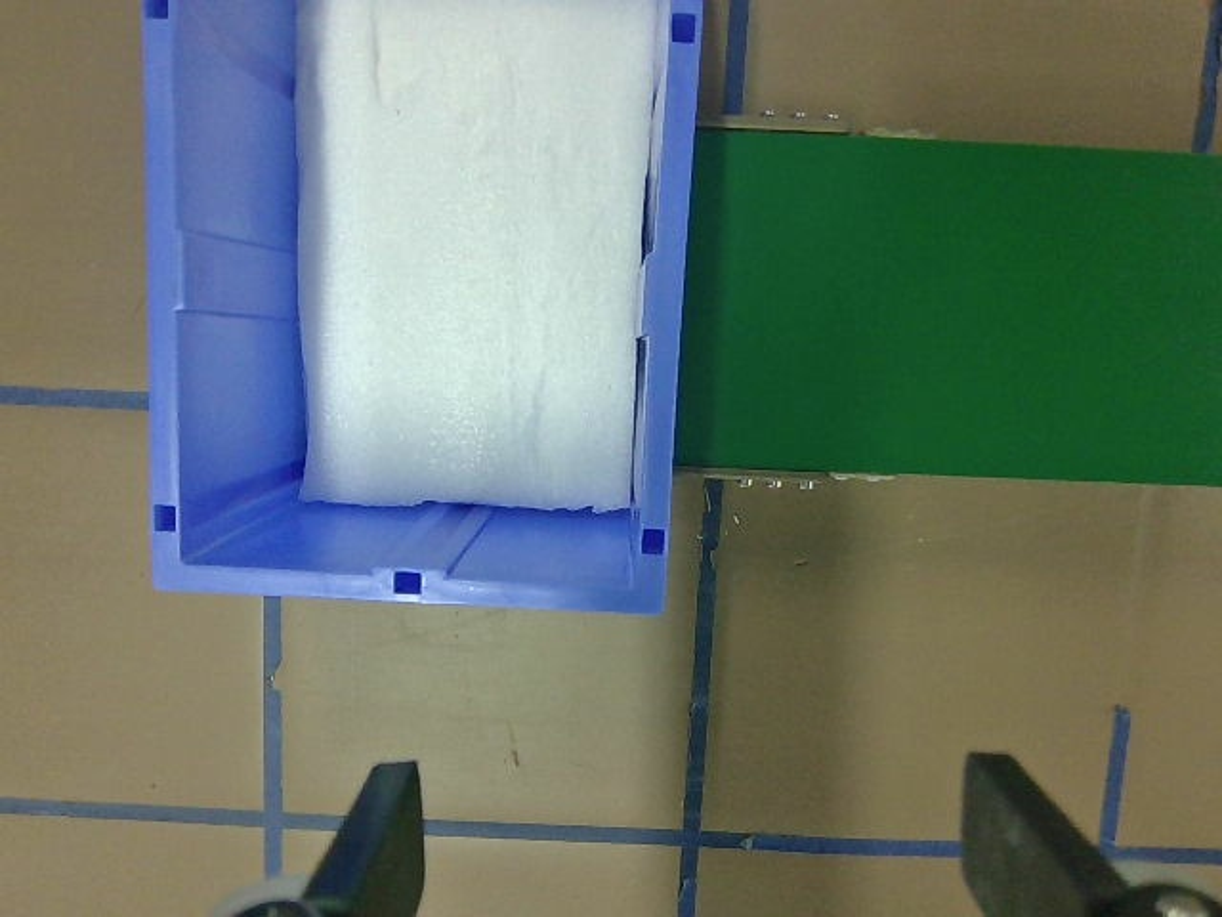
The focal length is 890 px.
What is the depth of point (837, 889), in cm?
51.4
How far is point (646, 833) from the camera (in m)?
0.51
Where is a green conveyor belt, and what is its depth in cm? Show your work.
Position in the image: (913, 306)
Endpoints: (948, 474), (961, 144)
Size in pixels = sqrt((961 - 948)**2 + (474 - 144)**2) = 330 px
Real size ~ 14.6 cm
Distance from the camera = focal length * real size / size in pixels = 890 * 14.6 / 330 = 39.4 cm
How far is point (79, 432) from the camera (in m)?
0.48
